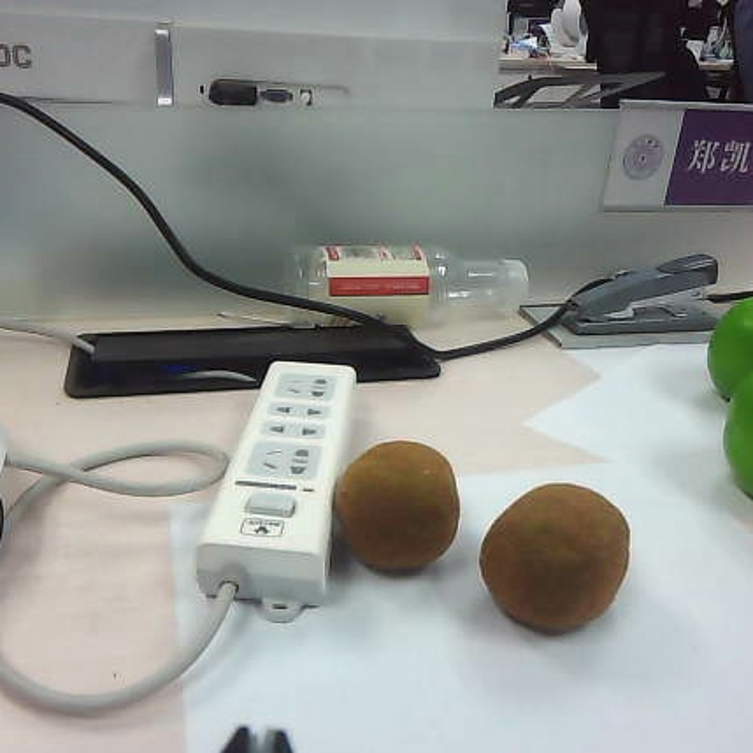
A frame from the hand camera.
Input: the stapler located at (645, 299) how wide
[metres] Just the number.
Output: 0.050
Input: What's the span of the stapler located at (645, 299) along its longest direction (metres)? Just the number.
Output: 0.108
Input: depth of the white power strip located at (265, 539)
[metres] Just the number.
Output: 0.342
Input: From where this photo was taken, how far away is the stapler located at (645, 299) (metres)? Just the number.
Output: 0.654
